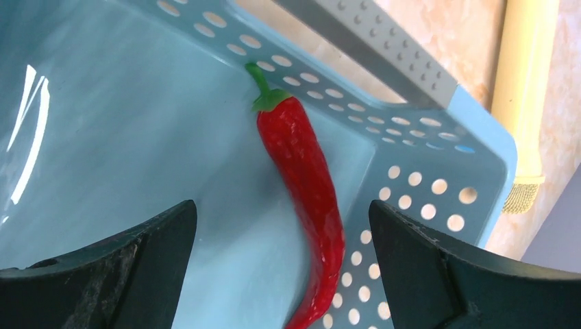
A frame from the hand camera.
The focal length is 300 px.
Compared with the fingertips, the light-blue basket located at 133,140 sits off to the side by 68 mm to the left.
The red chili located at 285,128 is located 40 mm from the end effector's fingertips.
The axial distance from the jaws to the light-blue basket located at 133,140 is 16 mm.
